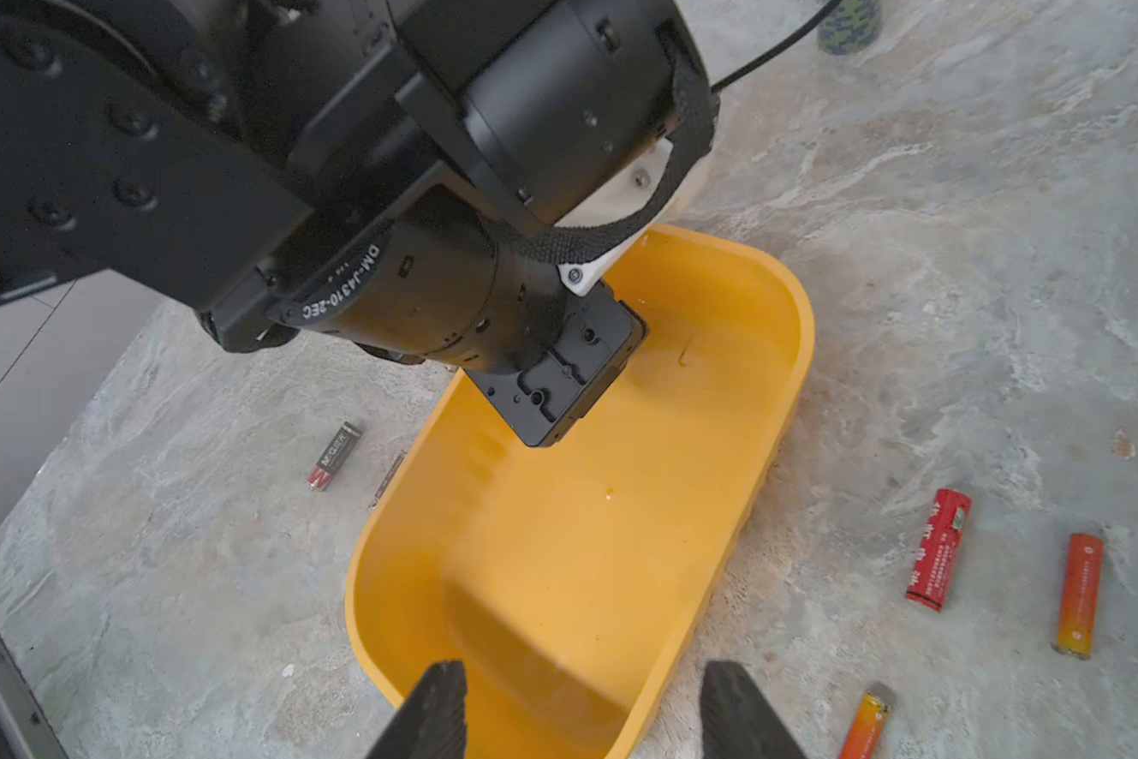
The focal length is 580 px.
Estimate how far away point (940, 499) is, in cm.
25.2
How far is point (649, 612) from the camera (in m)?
0.289
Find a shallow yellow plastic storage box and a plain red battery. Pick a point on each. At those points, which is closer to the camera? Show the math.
Shallow yellow plastic storage box: pixel (540, 567), depth ≈ 32.3 cm
Plain red battery: pixel (951, 510), depth ≈ 24.8 cm
Depths: 24.8 < 32.3
Answer: plain red battery
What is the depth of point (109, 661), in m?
0.435
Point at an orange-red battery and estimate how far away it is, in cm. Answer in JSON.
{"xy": [1077, 613], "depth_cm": 22.0}
